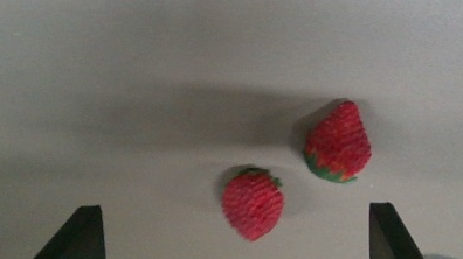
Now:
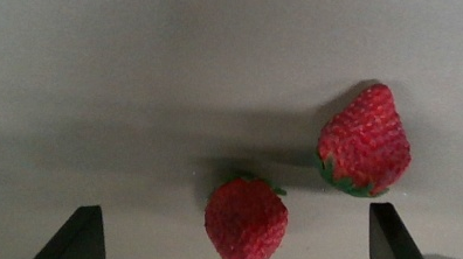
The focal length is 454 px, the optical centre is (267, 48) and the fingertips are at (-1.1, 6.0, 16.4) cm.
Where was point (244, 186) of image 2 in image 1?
[251, 177]
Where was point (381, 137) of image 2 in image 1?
[349, 137]
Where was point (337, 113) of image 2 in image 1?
[318, 122]
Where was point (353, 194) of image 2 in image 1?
[330, 178]
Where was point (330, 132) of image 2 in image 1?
[313, 135]
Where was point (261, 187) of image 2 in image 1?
[264, 177]
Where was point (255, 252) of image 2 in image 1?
[260, 223]
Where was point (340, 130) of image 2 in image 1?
[320, 133]
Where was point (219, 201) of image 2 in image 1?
[232, 188]
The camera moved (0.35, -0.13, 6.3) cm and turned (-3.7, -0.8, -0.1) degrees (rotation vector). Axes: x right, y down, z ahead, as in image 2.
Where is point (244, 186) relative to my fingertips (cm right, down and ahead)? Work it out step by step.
Same point in image 1: (251, 177)
Lens distortion: small
With the camera's turn undone = (251, 177) rotated by (3.7, 0.8, 0.1) degrees = (257, 146)
Shift in y = 146 − 186 = -40 px
Pixels from centre = 146 − 48 = 98 px
Depth = (focal length × move down − pixels from centre × move ahead) / shift = (454 × (-0.13) − 98 × 6.3) / (-40) = (-59.02 − 617.4) / (-40) = -676.42 / (-40) = 16.9 cm
Right of the camera = (x − centre x) × depth / focal length = (244 − 267) × 16.9 / 454 = -0.9 cm
Down from the camera = (y − centre y) × depth / focal length = (186 − 48) × 16.9 / 454 = 5.1 cm
From the fingertips = (right, down, depth) − fingertips = (-0.9, 5.1, 16.9) − (-1.1, 6.0, 16.4) = (0.2, -0.9, 0.5) cm
Between the fingers? maybe
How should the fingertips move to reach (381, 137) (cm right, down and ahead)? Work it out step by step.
Same point in image 1: (349, 137)
Lens distortion: small
With the camera's turn undone = (349, 137) rotated by (3.7, 0.8, 0.1) degrees = (355, 107)
Shift in y = 107 − 137 = -30 px
Pixels from centre = 107 − 48 = 59 px
Depth = (focal length × move down − pixels from centre × move ahead) / shift = (454 × (-0.13) − 59 × 6.3) / (-30) = (-59.02 − 371.7) / (-30) = -430.72 / (-30) = 14.4 cm
Right of the camera = (x − centre x) × depth / focal length = (381 − 267) × 14.4 / 454 = 3.6 cm
Down from the camera = (y − centre y) × depth / focal length = (137 − 48) × 14.4 / 454 = 2.8 cm
From the fingertips = (right, down, depth) − fingertips = (3.6, 2.8, 14.4) − (-1.1, 6.0, 16.4) = (4.7, -3.2, -2.0) cm
Between the fingers? no
